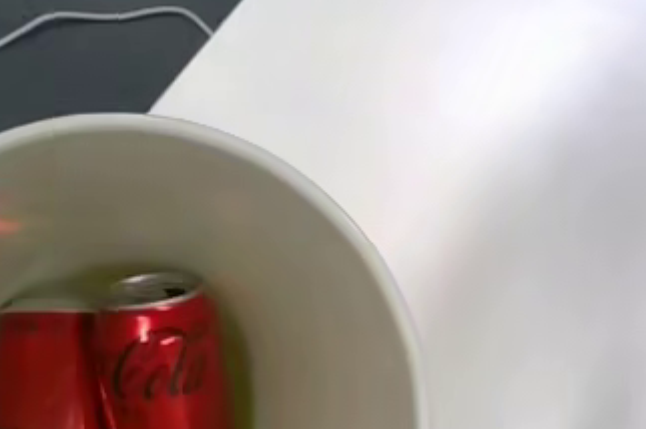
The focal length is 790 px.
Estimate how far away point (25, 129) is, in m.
0.247
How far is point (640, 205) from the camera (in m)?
0.605
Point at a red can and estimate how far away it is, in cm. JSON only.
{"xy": [167, 399], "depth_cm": 36.5}
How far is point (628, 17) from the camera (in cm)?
64.1
